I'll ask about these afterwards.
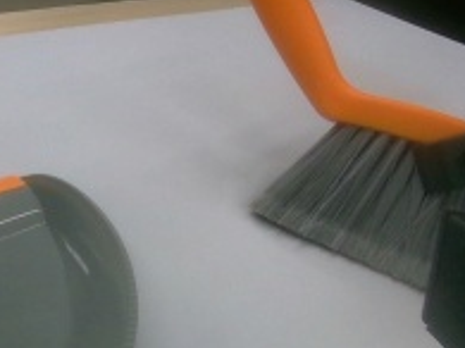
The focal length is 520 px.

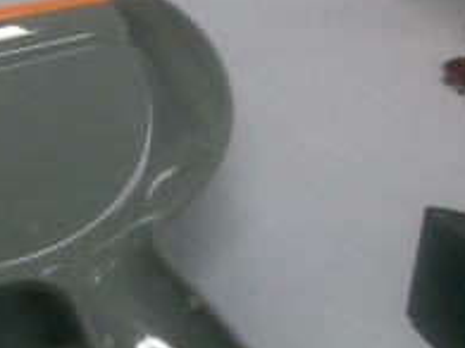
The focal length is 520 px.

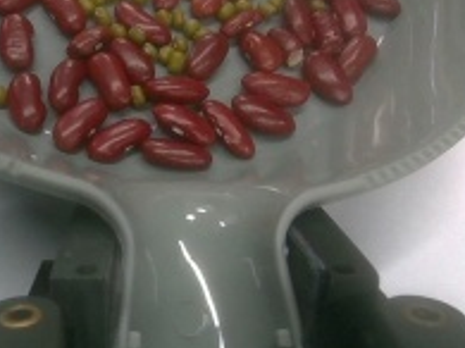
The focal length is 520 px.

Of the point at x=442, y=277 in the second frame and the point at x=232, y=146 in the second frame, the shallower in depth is the point at x=442, y=277 in the second frame.
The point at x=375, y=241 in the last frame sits 14.5 centimetres from the camera.
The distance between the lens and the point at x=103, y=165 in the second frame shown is 17.8 centimetres.
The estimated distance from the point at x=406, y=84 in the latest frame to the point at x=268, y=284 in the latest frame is 9.7 centimetres.
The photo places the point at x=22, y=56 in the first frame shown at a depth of 36.2 centimetres.
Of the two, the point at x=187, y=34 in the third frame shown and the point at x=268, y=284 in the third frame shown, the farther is the point at x=187, y=34 in the third frame shown.
